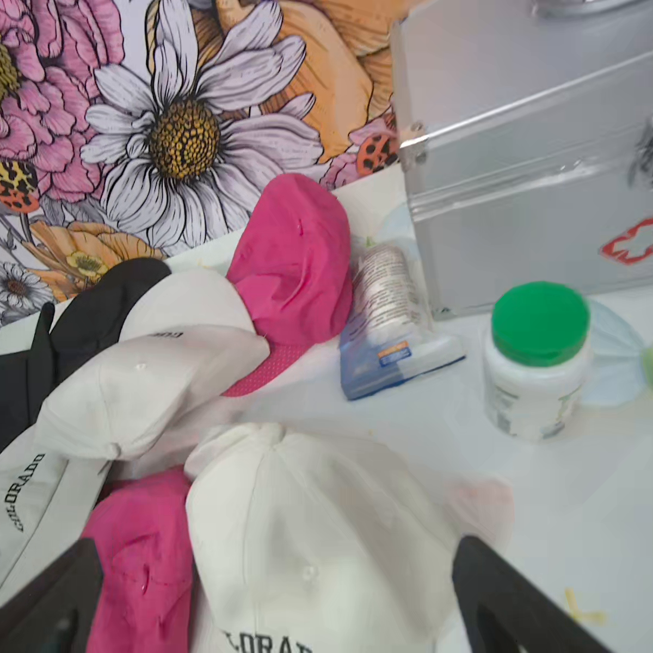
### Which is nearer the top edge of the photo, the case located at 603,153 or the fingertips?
The case located at 603,153.

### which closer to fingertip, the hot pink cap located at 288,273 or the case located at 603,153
The case.

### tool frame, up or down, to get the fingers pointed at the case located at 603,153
Up.

